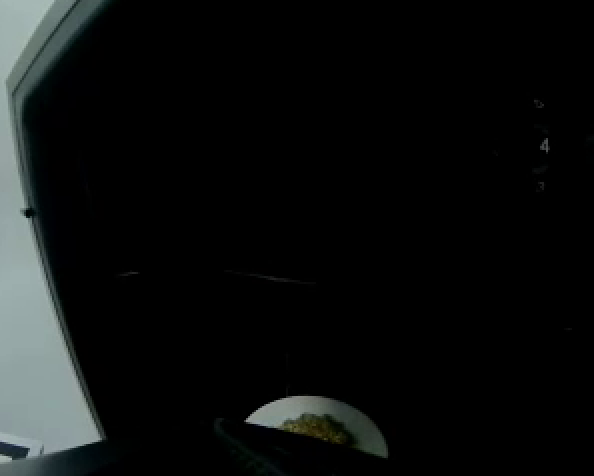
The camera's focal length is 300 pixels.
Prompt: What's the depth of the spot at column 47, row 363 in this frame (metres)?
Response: 0.33 m

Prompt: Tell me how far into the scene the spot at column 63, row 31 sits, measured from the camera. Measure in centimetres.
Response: 11 cm

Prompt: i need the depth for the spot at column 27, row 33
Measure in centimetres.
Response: 28 cm

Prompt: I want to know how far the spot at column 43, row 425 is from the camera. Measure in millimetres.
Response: 317 mm

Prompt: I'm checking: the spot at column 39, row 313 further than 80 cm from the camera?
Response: nope

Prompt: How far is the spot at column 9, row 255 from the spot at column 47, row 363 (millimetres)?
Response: 182 mm

